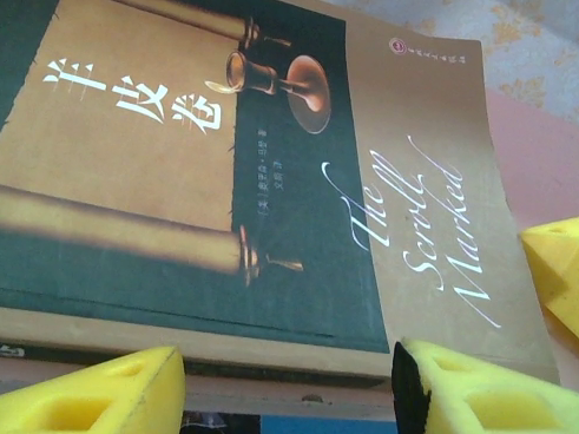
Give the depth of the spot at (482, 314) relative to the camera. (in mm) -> The estimated depth of the spot at (482, 314) from the camera is 145mm.
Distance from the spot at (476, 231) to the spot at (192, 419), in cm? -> A straight line from the spot at (192, 419) to the spot at (476, 231) would be 24.2cm long.
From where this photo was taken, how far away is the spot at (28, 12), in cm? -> The camera is separated from the spot at (28, 12) by 12.9cm.
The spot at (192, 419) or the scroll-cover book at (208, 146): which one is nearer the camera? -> Between the spot at (192, 419) and the scroll-cover book at (208, 146), the one more in the foreground is the scroll-cover book at (208, 146).
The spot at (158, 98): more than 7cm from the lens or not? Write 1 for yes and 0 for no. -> 1
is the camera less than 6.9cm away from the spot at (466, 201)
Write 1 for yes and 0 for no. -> 0
